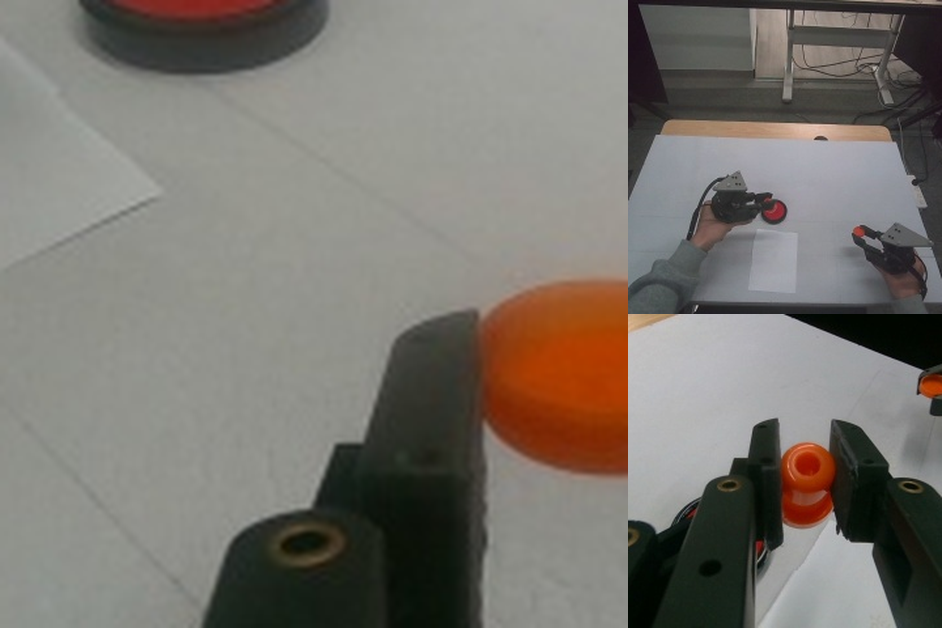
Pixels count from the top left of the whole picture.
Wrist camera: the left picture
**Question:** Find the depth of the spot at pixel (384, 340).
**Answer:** From the lens, the spot at pixel (384, 340) is about 7.6 inches away.

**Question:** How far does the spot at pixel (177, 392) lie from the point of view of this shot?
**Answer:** As far as I can tell, the spot at pixel (177, 392) is 7.5 inches from the camera.

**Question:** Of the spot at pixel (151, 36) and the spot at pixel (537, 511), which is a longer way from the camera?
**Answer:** Of the spot at pixel (151, 36) and the spot at pixel (537, 511), the more distant from the viewpoint is the spot at pixel (151, 36).

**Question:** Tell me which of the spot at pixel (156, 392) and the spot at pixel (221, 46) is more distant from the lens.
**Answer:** Given the spot at pixel (156, 392) and the spot at pixel (221, 46), the farther one from the lens is the spot at pixel (221, 46).

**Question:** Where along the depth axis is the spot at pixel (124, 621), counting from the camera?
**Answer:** The spot at pixel (124, 621) lies at roughly 6.2 inches from the camera.

